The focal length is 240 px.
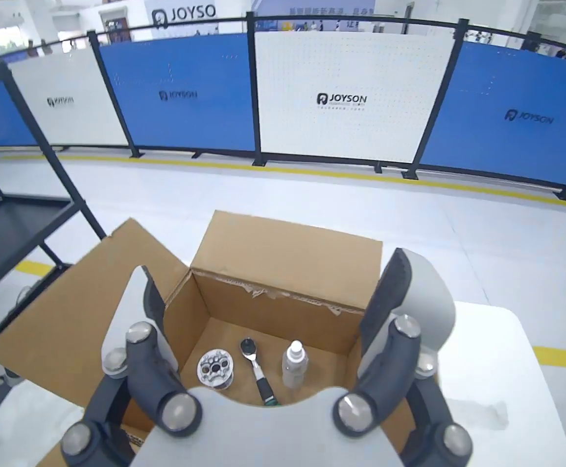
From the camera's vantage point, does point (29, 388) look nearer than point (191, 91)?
Yes

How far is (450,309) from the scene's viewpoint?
7.6 centimetres

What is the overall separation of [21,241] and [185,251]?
3.104 ft

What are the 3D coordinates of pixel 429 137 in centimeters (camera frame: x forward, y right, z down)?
(199.1, 123.4, -80.1)

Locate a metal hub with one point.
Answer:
[213,368]

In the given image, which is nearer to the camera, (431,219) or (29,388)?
(29,388)

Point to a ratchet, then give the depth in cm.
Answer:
(257,368), 39.6 cm

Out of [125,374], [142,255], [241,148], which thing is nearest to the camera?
[125,374]

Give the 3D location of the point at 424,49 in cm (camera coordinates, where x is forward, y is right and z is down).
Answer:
(163.0, 100.3, -130.1)

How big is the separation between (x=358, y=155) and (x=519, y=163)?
4.557 ft

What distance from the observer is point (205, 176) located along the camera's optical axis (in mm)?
2115

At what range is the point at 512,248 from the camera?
4.941 feet

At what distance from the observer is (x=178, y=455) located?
4.9 cm

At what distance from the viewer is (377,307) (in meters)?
0.091

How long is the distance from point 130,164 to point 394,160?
2.551 m

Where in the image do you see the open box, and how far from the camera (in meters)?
[287, 320], 0.405 meters

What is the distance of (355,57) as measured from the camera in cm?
173.0

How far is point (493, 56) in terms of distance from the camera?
1.538 meters

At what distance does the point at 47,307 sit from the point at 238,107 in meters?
2.121

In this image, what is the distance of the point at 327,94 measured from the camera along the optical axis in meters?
1.913

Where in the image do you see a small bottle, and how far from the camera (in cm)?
(295, 364), 33.2 cm
